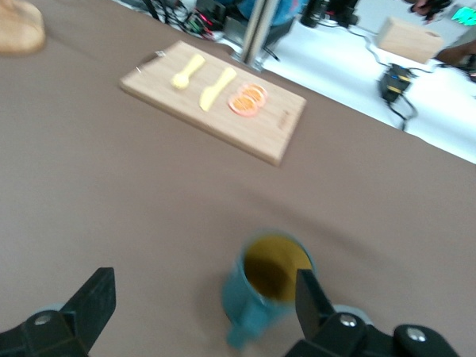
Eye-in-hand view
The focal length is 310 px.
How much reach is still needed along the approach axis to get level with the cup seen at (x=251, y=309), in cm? 11.7 centimetres from the fingertips.
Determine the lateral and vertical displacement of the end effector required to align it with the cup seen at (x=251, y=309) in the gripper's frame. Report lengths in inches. Shift 1.4 inches right and 3.1 inches down.
